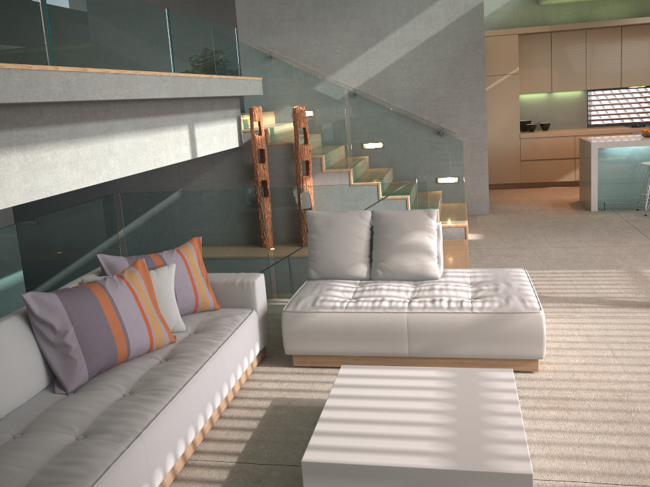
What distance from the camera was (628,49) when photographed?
371 inches

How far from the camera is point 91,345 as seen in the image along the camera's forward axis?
3.08 meters

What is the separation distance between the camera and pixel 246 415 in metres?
3.48

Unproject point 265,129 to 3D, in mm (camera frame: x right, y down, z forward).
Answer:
(-695, -1336, 7152)

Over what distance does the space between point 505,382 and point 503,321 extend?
0.60 metres

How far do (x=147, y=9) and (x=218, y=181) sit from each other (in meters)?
2.82

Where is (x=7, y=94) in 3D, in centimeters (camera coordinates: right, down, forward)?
(-160, -75, 307)

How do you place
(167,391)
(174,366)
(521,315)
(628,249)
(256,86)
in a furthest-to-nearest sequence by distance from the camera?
(256,86), (628,249), (521,315), (174,366), (167,391)

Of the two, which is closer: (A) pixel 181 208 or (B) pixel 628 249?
(A) pixel 181 208

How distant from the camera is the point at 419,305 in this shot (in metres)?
3.80

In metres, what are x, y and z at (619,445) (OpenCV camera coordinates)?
(1.37, 0.94, 2.94)

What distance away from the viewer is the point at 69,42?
3883mm

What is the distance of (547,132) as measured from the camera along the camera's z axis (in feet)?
32.0

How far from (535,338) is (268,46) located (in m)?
6.06

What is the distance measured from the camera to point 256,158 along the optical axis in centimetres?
704

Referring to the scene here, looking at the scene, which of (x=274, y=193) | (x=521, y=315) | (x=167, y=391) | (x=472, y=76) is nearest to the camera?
(x=167, y=391)

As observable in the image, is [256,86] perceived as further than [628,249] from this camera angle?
Yes

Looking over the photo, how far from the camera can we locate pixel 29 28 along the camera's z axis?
3520 mm

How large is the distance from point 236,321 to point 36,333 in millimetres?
1121

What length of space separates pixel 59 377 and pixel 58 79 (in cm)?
165

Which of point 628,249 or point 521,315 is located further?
point 628,249

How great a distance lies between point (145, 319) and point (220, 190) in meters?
2.14

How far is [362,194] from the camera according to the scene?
5.03m
